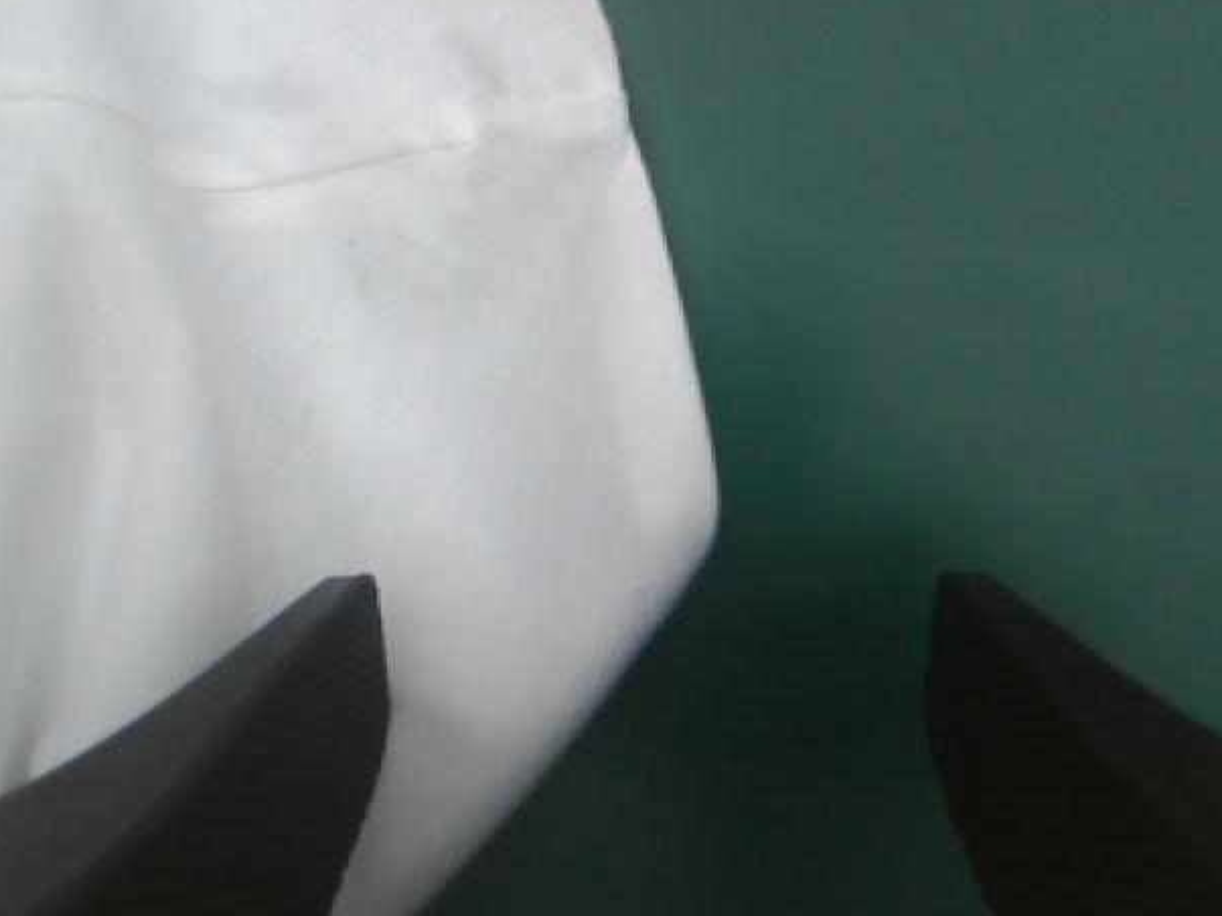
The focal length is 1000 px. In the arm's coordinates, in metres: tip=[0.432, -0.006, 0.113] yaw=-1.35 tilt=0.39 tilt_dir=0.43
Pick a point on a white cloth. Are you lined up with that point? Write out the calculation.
White cloth: at (337, 313)
Where the gripper would land: (662, 601)
Gap right in the image ≈ -0.050 m
Gap up in the image ≈ 0.042 m
Image right, in the arm's axes = (cos(yaw), sin(yaw)) = (cos(-1.35), sin(-1.35)) = (0.219, -0.976)
Image up, in the arm's axes = (-sin(yaw), cos(yaw)) = (0.976, 0.219)
Move = gap right × image right + gap up × image up = -0.050 × (0.219, -0.976) + 0.042 × (0.976, 0.219) = (0.030, 0.058) m
Goal = tip + move = (0.432, -0.006) + (0.030, 0.058) = (0.462, 0.052) m
Length of the move = √(0.030² + 0.058²) = 0.065 m
Lined up (within 0.02 m)? 0.065 ≥ 0.02, so no
